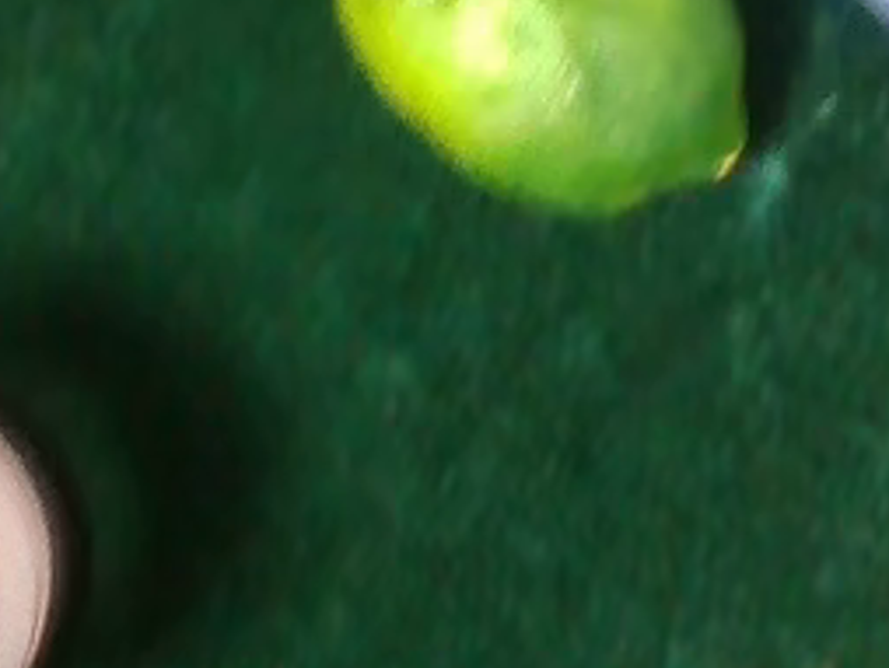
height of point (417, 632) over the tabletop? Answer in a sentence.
It's 0.0 inches up.

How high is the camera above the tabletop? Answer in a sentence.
It's 17.0 inches up.

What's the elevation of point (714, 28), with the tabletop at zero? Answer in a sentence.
It's 2.0 inches up.

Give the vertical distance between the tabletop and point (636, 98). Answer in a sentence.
Its height is 2.4 inches.

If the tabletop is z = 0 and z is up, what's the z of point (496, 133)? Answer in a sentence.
Its height is 2.3 inches.

